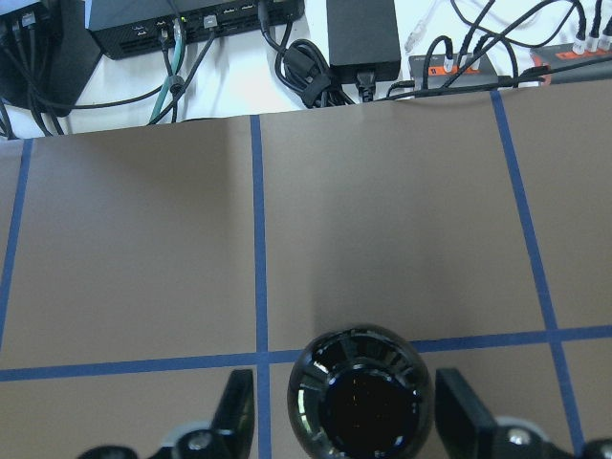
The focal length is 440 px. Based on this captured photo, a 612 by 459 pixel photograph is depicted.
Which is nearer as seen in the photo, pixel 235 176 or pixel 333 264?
pixel 333 264

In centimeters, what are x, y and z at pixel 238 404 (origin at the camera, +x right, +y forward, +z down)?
(-2.1, 12.8, 5.1)

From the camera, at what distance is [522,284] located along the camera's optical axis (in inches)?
14.83

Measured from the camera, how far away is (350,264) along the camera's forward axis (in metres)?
0.393

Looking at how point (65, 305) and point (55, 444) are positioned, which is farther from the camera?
point (65, 305)

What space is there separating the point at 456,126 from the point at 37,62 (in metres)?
0.514

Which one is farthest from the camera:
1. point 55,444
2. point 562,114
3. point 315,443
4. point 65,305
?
point 562,114

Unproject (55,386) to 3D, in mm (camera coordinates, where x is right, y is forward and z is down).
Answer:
(-217, 377, 135)

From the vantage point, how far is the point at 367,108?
0.444m

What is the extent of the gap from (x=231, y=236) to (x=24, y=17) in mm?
416

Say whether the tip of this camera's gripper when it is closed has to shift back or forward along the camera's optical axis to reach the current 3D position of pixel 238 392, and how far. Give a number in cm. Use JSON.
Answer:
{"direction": "back", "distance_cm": 2.6}

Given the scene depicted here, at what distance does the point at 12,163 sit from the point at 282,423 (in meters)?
0.374

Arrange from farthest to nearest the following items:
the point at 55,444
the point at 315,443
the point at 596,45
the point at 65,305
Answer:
the point at 596,45 > the point at 65,305 > the point at 55,444 > the point at 315,443

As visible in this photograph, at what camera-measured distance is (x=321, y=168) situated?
42.6 cm

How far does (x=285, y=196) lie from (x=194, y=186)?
0.090 m

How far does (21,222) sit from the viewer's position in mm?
430

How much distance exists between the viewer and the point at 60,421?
0.367m

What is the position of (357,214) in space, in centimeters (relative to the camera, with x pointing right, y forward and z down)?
(4.3, 40.8, -1.3)

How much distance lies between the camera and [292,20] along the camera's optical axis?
56.7 cm

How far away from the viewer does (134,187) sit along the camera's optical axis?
43.4 cm

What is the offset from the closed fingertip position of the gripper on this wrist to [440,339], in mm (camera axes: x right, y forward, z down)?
(96, 206, 34)

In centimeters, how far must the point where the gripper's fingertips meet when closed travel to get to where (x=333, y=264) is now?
23.5

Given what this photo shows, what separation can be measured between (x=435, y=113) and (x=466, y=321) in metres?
0.203

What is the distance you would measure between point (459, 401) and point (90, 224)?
0.395 metres

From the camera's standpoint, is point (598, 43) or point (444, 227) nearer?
point (444, 227)

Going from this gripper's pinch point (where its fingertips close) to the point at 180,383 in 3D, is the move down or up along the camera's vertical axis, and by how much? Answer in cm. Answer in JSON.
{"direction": "down", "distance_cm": 7.2}

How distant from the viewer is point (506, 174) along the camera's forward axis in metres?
0.410
